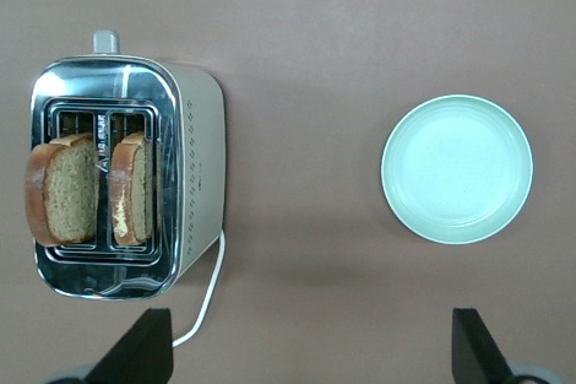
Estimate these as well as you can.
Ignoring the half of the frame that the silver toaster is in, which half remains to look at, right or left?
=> right
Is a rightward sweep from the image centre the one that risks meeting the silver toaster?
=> no
